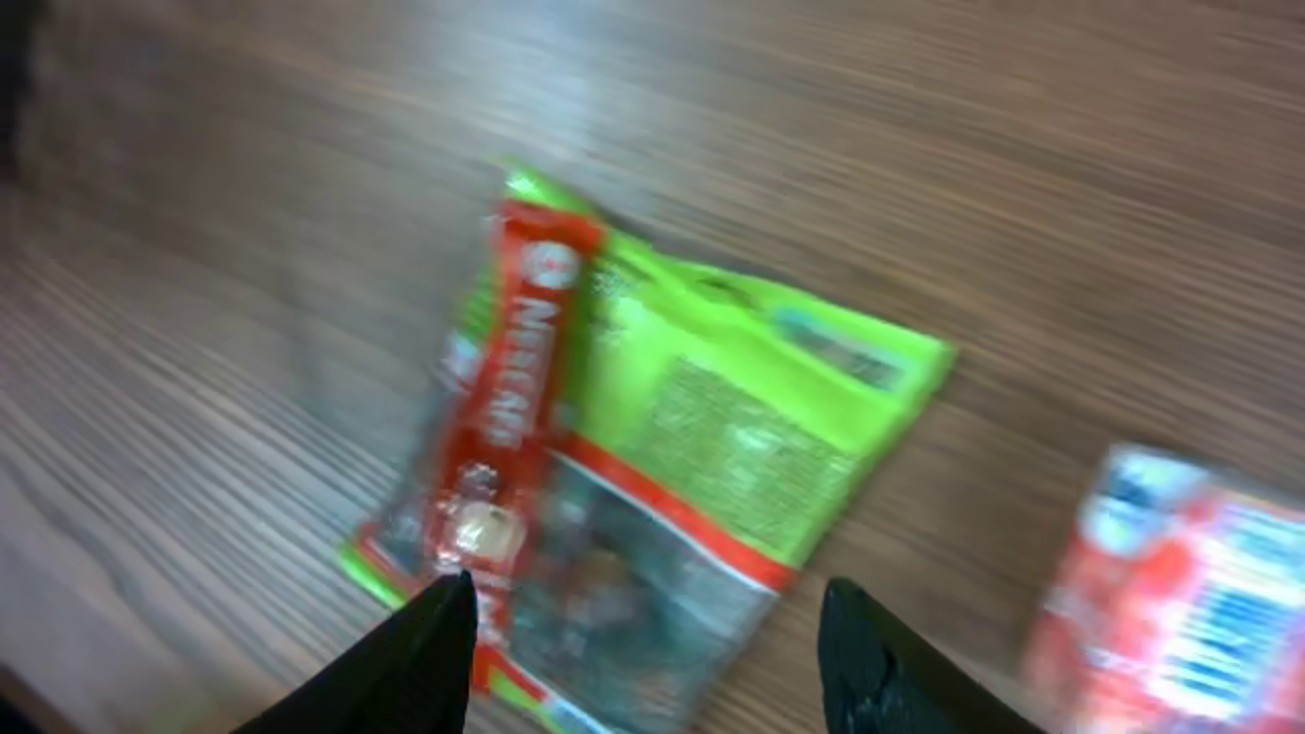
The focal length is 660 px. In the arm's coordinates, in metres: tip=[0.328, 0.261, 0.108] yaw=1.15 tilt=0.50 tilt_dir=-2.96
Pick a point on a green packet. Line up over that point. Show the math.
Green packet: pixel (745, 390)
Spot straight below the gripper: (753, 474)
Offset right in the picture: about -0.003 m
Offset up in the picture: about 0.025 m
Picture right, in the arm's axes = (cos(yaw), sin(yaw)) = (cos(1.15), sin(1.15)) = (0.408, 0.913)
Picture up, in the arm's axes = (-sin(yaw), cos(yaw)) = (-0.913, 0.408)
Move = offset right * picture right + offset up * picture up = -0.003 * (0.408, 0.913) + 0.025 * (-0.913, 0.408) = (-0.024, 0.007) m
Target = tip + move = (0.328, 0.261) + (-0.024, 0.007) = (0.304, 0.268) m
Length of the move = sqrt((-0.024)^2 + 0.007^2) = 0.025 m
Lined up to begin with (within 0.02 m)? 0.025 >= 0.02, so no
